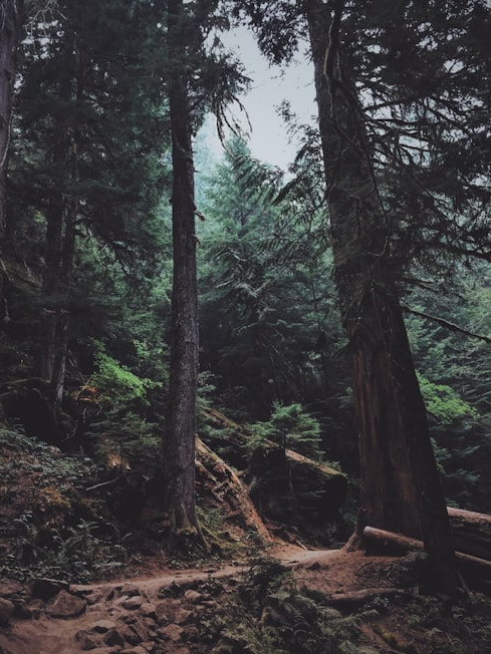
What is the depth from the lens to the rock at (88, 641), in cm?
317.6
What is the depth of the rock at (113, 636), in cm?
331.1
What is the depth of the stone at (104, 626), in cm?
343.6
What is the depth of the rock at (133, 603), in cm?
408.6
